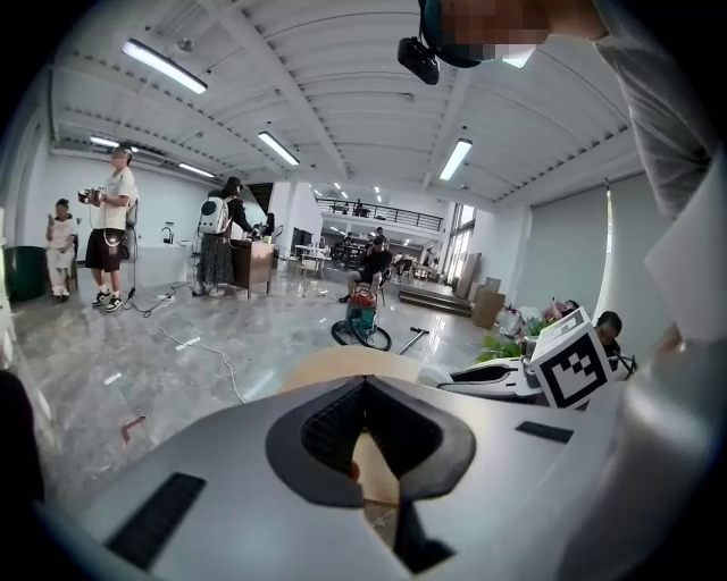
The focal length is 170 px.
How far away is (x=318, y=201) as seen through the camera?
5248 millimetres

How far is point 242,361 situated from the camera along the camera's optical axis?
3.224 feet

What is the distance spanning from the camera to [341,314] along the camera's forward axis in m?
2.247

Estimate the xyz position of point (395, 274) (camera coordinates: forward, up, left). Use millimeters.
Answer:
(4918, 554, -994)

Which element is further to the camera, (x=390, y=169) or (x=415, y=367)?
(x=390, y=169)

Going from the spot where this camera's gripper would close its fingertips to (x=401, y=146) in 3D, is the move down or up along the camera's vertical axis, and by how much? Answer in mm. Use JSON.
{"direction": "up", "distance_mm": 2663}

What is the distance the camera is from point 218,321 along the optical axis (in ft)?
4.421

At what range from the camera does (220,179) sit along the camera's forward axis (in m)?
4.121

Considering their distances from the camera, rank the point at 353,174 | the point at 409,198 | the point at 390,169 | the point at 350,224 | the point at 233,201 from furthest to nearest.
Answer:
the point at 350,224 → the point at 409,198 → the point at 353,174 → the point at 390,169 → the point at 233,201

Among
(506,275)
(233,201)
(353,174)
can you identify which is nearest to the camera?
(233,201)

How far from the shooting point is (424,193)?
3644mm

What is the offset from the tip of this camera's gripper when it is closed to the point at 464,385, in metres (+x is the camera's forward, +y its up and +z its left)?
(0.069, -0.061, -0.118)

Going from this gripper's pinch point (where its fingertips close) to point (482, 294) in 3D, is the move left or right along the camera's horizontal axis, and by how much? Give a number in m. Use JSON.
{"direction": "right", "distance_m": 2.383}

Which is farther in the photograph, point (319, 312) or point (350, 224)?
point (350, 224)

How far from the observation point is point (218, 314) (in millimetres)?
1459

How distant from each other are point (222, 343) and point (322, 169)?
4.551 m

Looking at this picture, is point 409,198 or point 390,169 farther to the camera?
point 409,198

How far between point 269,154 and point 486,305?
584.9 cm

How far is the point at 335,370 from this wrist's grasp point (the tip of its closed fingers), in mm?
429

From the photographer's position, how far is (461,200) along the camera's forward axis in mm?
3500

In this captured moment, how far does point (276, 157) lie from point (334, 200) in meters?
2.080

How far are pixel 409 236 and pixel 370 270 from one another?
3.090m

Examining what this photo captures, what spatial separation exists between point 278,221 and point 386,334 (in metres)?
4.852

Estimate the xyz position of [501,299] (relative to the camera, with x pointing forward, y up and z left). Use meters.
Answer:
(2.751, -0.114, -2.665)

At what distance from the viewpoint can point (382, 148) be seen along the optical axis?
8.641ft

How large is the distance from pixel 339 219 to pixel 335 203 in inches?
21.64

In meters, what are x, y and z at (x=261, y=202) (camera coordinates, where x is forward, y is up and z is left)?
(5.082, 3.155, 3.465)
